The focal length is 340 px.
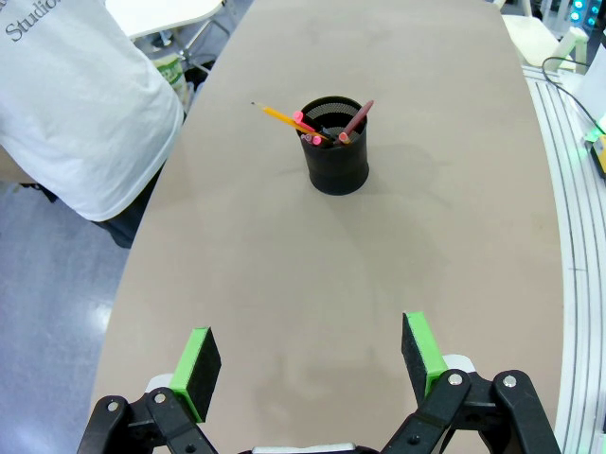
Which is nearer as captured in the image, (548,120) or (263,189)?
(263,189)

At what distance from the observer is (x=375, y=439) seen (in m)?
0.323

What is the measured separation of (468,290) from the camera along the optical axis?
37.1 cm

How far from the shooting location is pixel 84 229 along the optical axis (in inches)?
69.18

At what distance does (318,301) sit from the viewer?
0.400m

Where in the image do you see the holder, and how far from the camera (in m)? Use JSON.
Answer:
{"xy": [336, 148], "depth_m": 0.363}

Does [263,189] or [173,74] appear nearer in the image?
[263,189]

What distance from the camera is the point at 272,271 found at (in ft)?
1.393

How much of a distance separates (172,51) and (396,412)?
2830 mm

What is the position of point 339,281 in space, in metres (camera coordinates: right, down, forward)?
(0.041, 0.055, 0.405)

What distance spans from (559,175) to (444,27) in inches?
14.73

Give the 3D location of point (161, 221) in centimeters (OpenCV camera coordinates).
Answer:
(-21.6, -2.0, 48.6)

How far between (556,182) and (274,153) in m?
0.533

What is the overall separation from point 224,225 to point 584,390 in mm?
632

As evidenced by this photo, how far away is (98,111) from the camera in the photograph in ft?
1.637

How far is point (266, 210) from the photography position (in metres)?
0.462

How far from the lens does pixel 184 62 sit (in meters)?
2.046

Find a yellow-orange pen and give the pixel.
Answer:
(280, 115)

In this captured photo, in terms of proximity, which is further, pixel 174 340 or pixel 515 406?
pixel 174 340
